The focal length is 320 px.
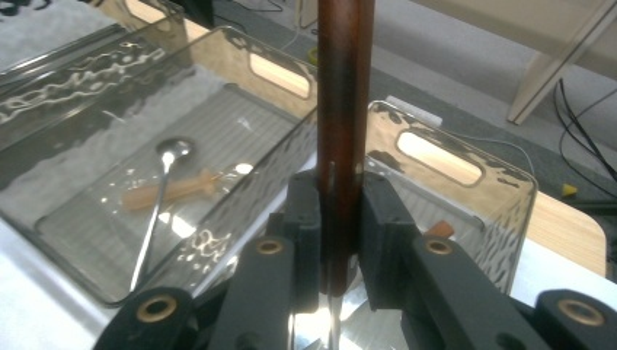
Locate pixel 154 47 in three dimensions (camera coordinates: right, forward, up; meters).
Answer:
(-0.169, 0.347, 0.141)

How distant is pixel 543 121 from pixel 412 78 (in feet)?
2.148

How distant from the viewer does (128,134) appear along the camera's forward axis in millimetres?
309

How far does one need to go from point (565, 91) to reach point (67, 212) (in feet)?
6.969

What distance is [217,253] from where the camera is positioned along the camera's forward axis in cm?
25.3

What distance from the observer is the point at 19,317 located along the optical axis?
0.229 meters

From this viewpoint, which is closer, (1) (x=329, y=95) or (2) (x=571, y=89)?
(1) (x=329, y=95)

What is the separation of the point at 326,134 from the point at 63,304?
10.48 inches

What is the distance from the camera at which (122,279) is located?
25.0 centimetres

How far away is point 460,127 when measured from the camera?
1.435 meters

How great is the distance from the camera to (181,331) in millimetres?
52

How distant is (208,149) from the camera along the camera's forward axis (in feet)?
1.104

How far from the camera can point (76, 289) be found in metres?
0.244

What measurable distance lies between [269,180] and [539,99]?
1568 millimetres

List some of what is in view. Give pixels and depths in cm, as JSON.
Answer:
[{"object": "dark wooden handle", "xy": [345, 88], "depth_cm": 7.8}]

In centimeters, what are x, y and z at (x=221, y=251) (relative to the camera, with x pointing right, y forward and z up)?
(-7.0, 25.9, -6.2)

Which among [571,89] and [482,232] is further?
[571,89]

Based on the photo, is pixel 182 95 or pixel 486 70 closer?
pixel 182 95
